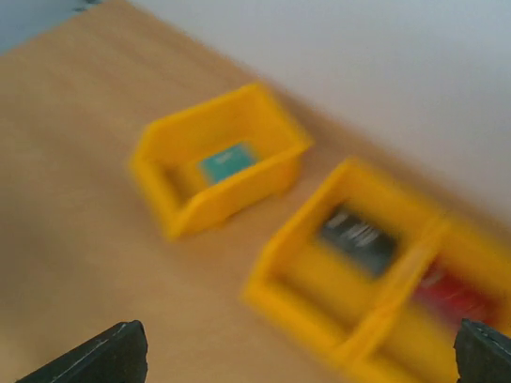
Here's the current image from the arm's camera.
Is the yellow bin at (245, 119) positioned less than 180 millimetres from the arm's fingertips? Format: JSON
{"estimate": false}

